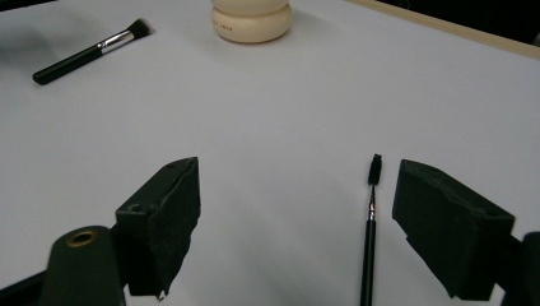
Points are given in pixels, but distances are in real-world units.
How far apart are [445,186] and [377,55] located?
27.3 centimetres

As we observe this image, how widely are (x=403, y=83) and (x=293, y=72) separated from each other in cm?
11.0

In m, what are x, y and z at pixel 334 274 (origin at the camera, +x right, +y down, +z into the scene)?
(0.036, 0.067, 0.152)

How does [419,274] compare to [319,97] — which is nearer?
[419,274]

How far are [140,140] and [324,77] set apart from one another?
186 millimetres

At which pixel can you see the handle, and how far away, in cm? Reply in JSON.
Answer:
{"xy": [368, 255], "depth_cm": 15.5}

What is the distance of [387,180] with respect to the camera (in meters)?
0.195

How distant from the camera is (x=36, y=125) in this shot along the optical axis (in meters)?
0.245

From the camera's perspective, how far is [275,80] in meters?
0.281

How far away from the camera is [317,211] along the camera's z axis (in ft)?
0.589

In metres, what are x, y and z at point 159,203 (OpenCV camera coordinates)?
(-0.027, 0.012, 0.068)

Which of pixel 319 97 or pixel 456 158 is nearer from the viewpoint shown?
pixel 456 158

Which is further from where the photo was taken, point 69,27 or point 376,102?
point 69,27

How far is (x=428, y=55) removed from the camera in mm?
311

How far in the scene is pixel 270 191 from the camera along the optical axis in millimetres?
191

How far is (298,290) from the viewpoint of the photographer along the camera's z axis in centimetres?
14.8

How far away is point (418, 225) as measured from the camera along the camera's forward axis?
0.087 metres

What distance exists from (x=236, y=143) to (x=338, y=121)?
89mm
